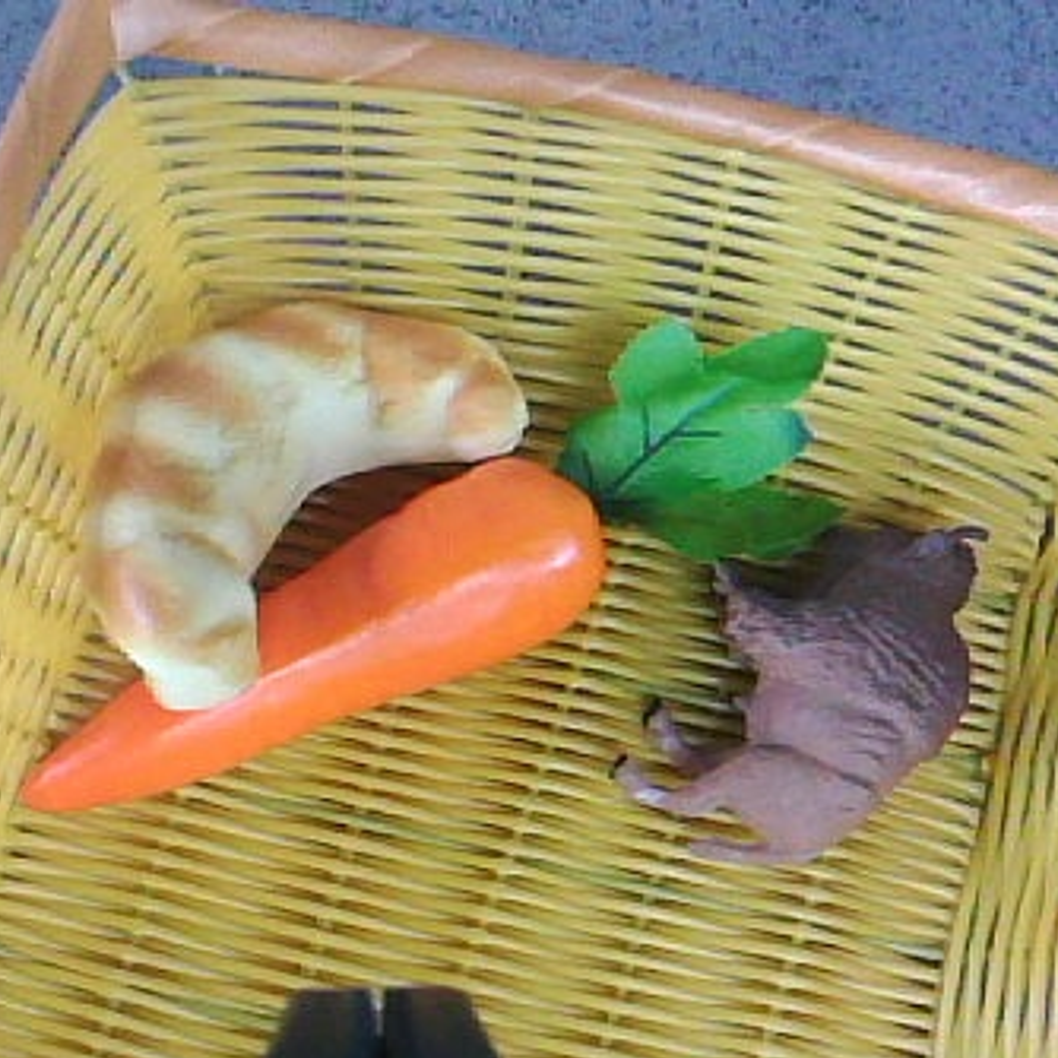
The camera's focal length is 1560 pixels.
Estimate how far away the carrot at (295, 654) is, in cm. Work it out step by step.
Physical size ≈ 14.0 cm
Endpoints: (28, 779), (596, 514)
Apparent size = √((596 − 28)² + (779 − 514)²) = 627 px
Depth = focal length × physical size ÷ apparent size = 1560 × 14.0 ÷ 627 = 34.8 cm
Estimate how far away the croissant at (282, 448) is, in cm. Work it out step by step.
Physical size ≈ 10.1 cm
Endpoints: (98, 615), (425, 320)
Apparent size = √((425 − 98)² + (615 − 320)²) = 440 px
Depth = focal length × physical size ÷ apparent size = 1560 × 10.1 ÷ 440 = 35.8 cm
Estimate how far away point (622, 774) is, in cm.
35.2
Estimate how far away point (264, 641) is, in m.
0.338
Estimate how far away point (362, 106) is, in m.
0.348
